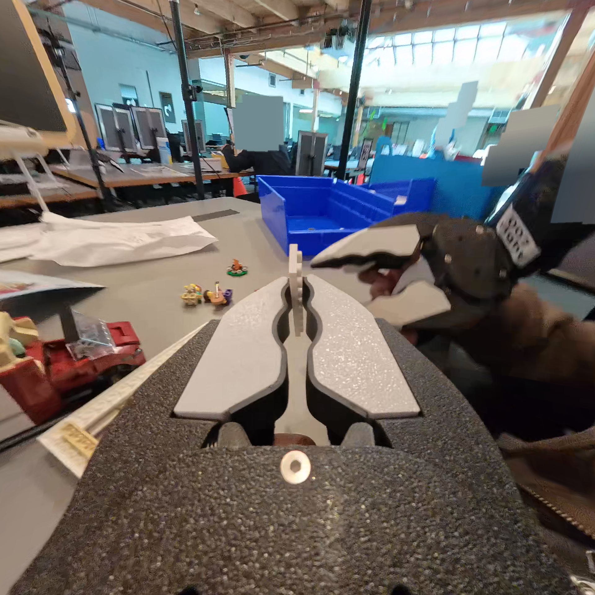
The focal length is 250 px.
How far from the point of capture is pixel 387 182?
84.4 centimetres

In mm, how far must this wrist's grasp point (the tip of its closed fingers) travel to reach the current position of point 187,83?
836

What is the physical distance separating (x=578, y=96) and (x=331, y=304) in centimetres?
171.4

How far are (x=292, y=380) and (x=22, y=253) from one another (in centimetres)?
47.2

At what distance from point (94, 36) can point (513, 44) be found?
768.7cm

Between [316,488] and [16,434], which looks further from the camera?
[16,434]

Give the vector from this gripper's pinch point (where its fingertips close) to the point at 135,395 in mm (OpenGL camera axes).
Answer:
(-43, -36, 76)

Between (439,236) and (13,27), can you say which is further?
(13,27)

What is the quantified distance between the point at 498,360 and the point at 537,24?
6.86 meters

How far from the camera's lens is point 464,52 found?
465.3 centimetres

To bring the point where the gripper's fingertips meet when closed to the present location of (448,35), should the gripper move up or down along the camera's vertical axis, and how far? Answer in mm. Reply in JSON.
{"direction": "up", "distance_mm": 4898}

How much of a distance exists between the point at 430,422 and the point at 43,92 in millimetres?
705

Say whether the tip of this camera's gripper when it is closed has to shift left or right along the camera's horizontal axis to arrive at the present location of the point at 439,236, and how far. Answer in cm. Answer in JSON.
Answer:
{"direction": "right", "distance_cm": 11.5}

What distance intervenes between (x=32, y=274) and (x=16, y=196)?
4.510ft

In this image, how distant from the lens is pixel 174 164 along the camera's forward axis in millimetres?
2236

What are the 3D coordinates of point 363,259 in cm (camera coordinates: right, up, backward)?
(5.3, 3.1, -20.2)

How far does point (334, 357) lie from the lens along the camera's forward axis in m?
0.08

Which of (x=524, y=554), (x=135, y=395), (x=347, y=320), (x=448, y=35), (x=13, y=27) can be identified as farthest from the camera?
(x=448, y=35)

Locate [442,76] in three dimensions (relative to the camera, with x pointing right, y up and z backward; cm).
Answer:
(285.6, 436.5, -492.1)

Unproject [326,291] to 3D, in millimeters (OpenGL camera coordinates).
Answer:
(13, 3, -111)

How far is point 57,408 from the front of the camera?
0.17 m

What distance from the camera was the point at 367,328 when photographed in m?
0.09

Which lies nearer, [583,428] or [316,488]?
[316,488]

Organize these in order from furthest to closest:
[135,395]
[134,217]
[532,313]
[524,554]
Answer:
[134,217], [532,313], [135,395], [524,554]

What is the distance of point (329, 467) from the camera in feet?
0.16

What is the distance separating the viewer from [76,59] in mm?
1231

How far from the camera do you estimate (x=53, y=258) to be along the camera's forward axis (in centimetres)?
34.2
